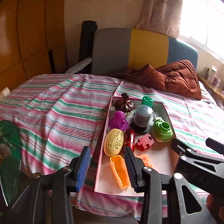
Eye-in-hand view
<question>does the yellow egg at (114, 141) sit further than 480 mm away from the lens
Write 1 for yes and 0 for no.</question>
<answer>0</answer>
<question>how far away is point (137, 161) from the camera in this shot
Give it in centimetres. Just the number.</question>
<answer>8.9</answer>
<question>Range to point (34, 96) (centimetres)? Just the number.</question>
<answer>41.6</answer>
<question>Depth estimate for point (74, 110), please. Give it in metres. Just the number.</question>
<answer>0.352</answer>
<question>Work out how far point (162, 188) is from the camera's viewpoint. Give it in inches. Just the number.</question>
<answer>2.3</answer>
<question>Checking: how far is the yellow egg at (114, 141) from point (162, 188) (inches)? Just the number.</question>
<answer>6.7</answer>
